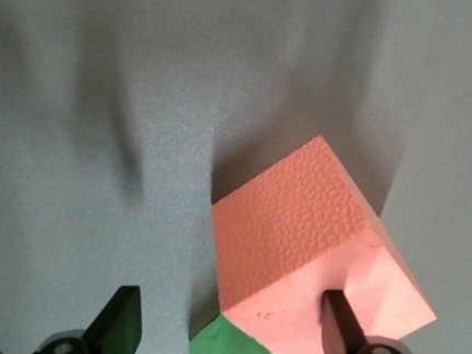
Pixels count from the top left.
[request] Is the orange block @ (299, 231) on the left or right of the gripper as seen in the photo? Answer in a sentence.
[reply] In the photo, the orange block @ (299, 231) is found to the right of the gripper.
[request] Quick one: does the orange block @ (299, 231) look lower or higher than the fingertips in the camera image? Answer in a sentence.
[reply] In the camera image, the orange block @ (299, 231) appears higher than the fingertips.
